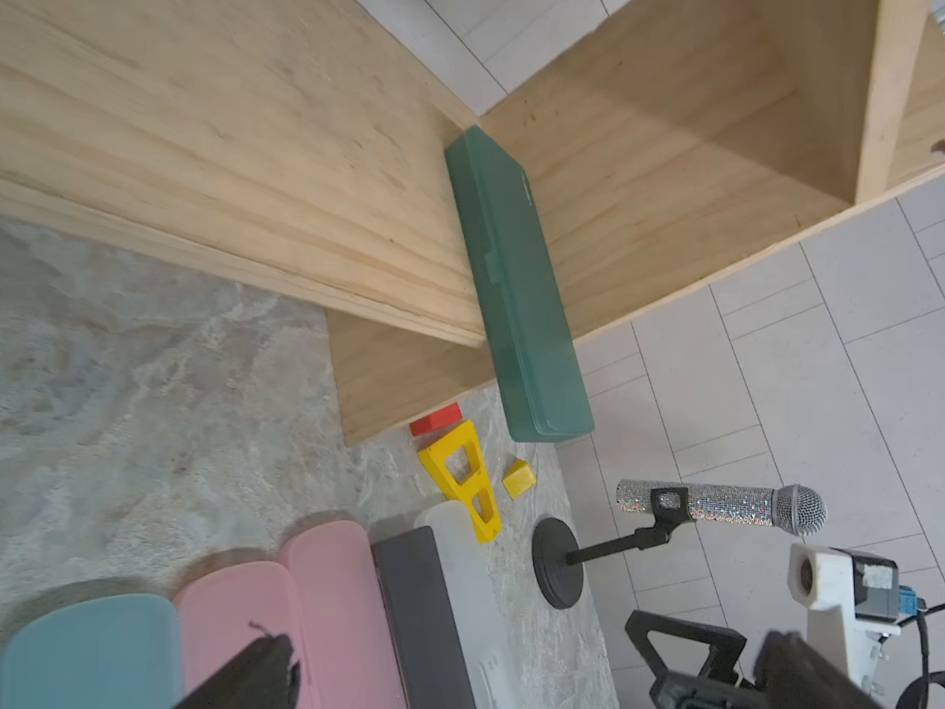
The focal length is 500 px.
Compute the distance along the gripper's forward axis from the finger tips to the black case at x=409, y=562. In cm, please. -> 25.7 centimeters.
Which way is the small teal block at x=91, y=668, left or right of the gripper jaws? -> Left.
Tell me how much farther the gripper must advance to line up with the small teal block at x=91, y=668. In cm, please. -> 10.3 centimeters.
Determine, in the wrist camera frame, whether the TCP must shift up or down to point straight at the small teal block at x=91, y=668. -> Down.
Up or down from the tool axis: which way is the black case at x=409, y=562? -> Down.
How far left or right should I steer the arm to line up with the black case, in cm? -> 10.6 centimeters left.
